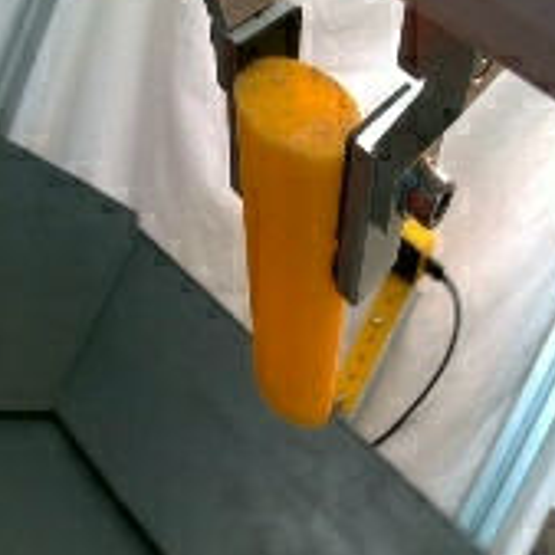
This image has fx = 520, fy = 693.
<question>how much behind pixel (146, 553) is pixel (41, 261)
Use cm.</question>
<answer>about 8.4 cm</answer>
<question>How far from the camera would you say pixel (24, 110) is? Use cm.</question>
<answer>about 94.0 cm</answer>
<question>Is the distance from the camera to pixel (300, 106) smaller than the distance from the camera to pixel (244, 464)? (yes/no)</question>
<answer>yes</answer>
